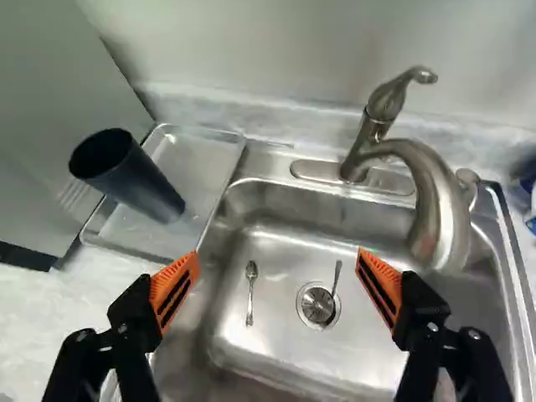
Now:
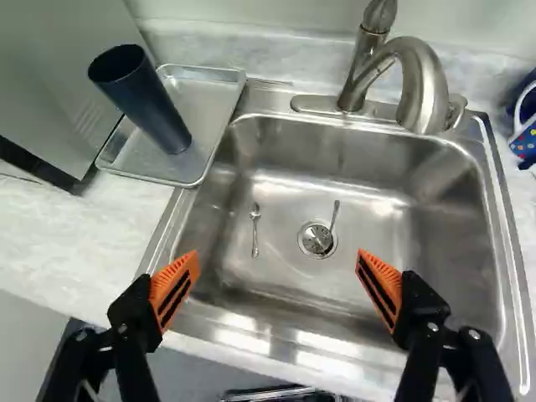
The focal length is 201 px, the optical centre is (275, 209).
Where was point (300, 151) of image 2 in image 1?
[300, 211]
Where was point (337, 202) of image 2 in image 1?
[339, 262]
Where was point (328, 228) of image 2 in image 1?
[330, 292]
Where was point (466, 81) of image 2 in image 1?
[476, 152]
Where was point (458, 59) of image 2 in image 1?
[469, 132]
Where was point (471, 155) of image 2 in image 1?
[485, 234]
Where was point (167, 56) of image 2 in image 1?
[164, 115]
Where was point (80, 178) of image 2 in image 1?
[62, 256]
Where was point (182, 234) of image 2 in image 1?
hidden
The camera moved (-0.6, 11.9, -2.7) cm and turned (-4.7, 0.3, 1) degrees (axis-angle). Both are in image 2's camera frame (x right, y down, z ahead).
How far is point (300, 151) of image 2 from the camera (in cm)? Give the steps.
Same point in image 1: (300, 211)
Lens distortion: small
With the camera's turn undone = (300, 211) rotated by (4.7, -0.3, -1) degrees = (299, 194)
Shift in y = 194 - 151 = 43 px
Pixels from centre = 194 - 209 = -15 px
Depth = (focal length * move down - pixels from centre * move ahead) / shift = (201 * 11.9 - (-15) * (-2.7)) / 43 = (2391.9 - 40.5) / 43 = 2351.4 / 43 = 54.7 cm
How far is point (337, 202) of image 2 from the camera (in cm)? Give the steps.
Same point in image 1: (339, 262)
Lens distortion: small
With the camera's turn undone = (339, 262) rotated by (4.7, -0.3, -1) degrees = (337, 244)
Shift in y = 244 - 202 = 42 px
Pixels from centre = 244 - 209 = 35 px
Depth = (focal length * move down - pixels from centre * move ahead) / shift = (201 * 11.9 - 35 * (-2.7)) / 42 = (2391.9 - (-94.5)) / 42 = 2486.4 / 42 = 59.2 cm
